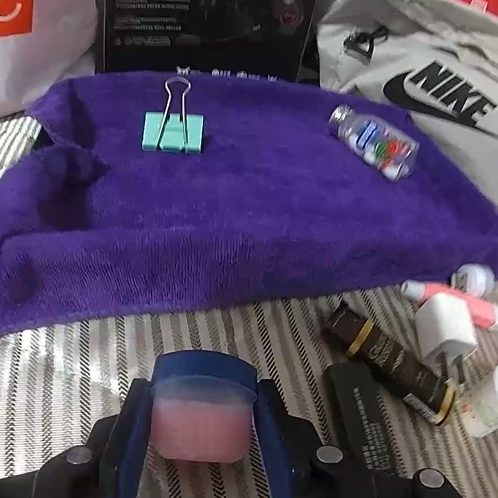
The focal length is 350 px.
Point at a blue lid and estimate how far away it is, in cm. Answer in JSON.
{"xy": [194, 362], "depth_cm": 11.1}
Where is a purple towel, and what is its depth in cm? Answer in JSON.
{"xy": [316, 232], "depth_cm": 14.3}
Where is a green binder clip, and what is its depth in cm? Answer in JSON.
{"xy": [168, 132], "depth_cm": 22.1}
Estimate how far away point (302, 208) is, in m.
0.204
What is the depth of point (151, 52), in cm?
27.9
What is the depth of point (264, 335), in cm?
15.4
